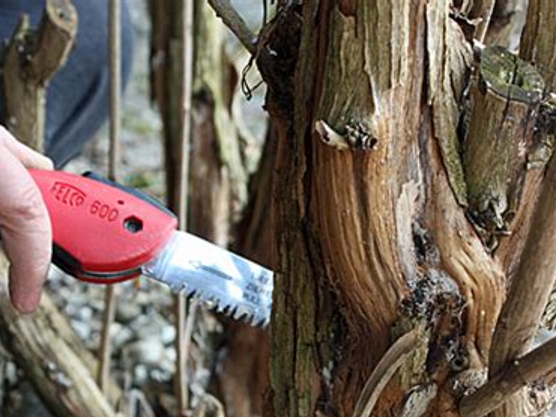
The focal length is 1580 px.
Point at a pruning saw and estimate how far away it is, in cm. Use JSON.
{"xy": [140, 244], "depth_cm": 88.8}
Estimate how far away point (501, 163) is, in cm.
78.5
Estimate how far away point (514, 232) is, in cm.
80.8
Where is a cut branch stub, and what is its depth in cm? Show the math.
Position in the image: (499, 134)
Edges: (489, 229), (508, 51)
Size in pixels = √((508 − 489)² + (229 − 51)²) = 179 px
Real size ≈ 8.8 cm
Distance from the camera = focal length × real size / size in pixels = 1580 × 8.8 / 179 = 77.7 cm
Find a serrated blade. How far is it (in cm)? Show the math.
Position in the image: (215, 277)
Edges: (160, 253), (269, 303)
Size in pixels = √((269 − 160)² + (303 − 253)²) = 120 px
Real size ≈ 7.0 cm
Distance from the camera = focal length × real size / size in pixels = 1580 × 7.0 / 120 = 92.2 cm
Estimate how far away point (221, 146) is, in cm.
124.4
